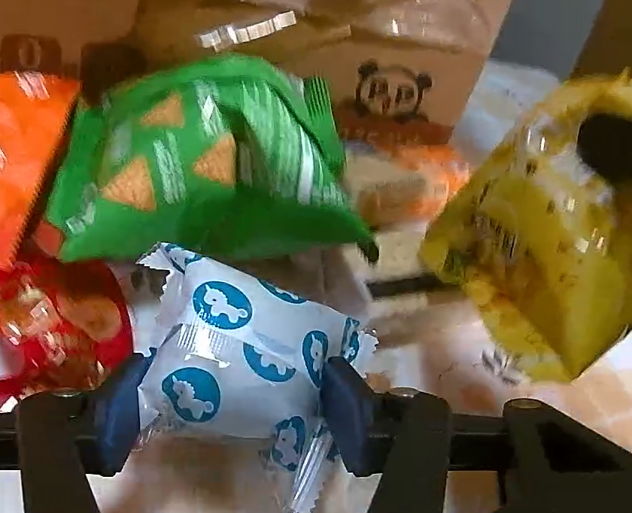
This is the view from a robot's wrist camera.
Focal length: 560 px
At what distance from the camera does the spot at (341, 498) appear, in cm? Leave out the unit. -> 17.8
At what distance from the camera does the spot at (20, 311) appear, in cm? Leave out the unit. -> 17.3
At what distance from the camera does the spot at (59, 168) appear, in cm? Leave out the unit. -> 21.3
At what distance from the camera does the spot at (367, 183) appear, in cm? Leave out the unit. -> 26.6
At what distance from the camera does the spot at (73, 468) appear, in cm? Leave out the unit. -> 7.2
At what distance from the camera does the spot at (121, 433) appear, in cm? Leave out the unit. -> 10.1
